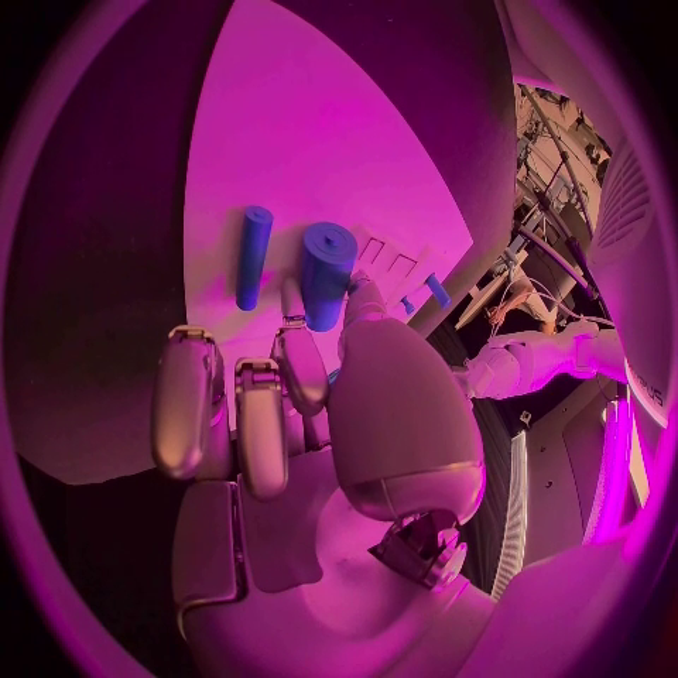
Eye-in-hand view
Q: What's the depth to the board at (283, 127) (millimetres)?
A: Roughly 63 mm
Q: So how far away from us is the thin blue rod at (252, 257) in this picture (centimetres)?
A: Roughly 8.6 cm
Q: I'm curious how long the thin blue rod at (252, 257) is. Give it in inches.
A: Roughly 2.0 in
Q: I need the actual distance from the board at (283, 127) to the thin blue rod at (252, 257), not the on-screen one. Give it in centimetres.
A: Roughly 5.1 cm
